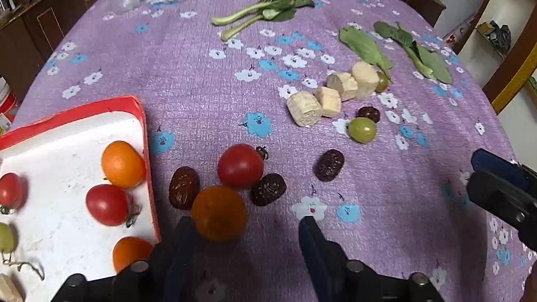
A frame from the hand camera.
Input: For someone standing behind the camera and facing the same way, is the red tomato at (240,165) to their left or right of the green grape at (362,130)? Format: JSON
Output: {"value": "left"}
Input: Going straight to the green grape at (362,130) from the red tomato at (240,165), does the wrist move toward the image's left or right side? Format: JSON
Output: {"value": "right"}
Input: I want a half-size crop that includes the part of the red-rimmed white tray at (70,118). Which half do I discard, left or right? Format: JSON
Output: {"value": "right"}
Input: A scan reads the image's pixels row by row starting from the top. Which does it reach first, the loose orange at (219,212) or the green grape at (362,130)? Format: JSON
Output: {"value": "the green grape"}
